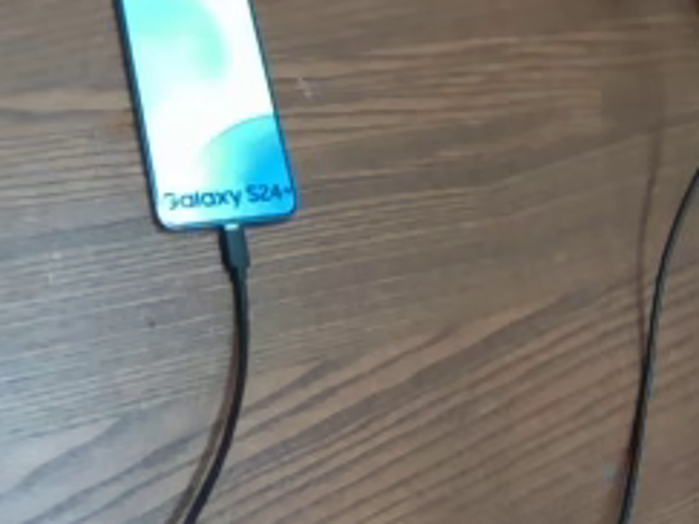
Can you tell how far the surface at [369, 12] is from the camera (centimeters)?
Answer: Approximately 55.2 cm.
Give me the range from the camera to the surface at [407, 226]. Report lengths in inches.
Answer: Approximately 20.4 in.
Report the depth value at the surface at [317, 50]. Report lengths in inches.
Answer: Approximately 20.7 in.
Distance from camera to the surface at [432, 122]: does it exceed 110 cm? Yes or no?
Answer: No.
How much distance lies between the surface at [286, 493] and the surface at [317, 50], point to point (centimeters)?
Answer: Approximately 24.2 cm.
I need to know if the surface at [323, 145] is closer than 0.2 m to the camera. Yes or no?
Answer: No.
